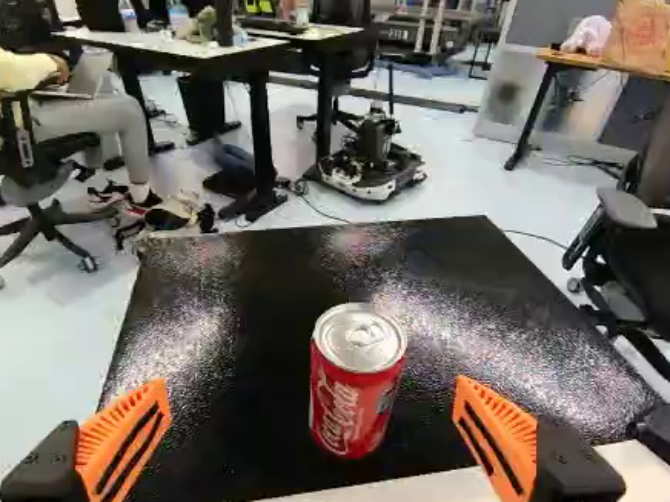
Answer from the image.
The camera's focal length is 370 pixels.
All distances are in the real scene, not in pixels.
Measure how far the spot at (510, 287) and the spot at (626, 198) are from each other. roughly 35.1 in
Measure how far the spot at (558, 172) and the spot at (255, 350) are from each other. roughly 123.4 in
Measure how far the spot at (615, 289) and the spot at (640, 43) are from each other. roughly 71.0 in
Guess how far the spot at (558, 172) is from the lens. The depth is 113.3 in.
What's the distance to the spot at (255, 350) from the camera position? 12.4 in, roughly.
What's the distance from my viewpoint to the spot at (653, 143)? Its depth is about 45.1 in.
